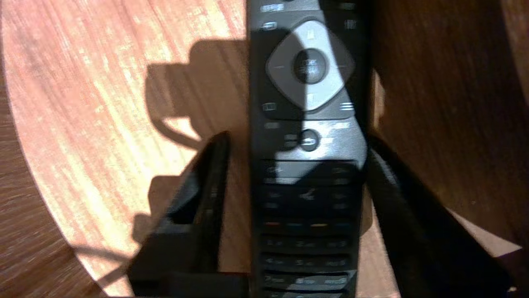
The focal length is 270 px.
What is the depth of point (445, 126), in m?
0.122
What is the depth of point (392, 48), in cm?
11.7
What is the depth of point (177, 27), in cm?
12.5
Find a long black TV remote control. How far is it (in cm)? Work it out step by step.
Position in the image: (309, 33)
Opposite edges: (250, 149), (367, 149)
Size in the image = 367 - 250 = 117 px
Real size ≈ 3.7 cm
Depth = focal length × real size / size in the image = 270 × 3.7 / 117 = 8.5 cm
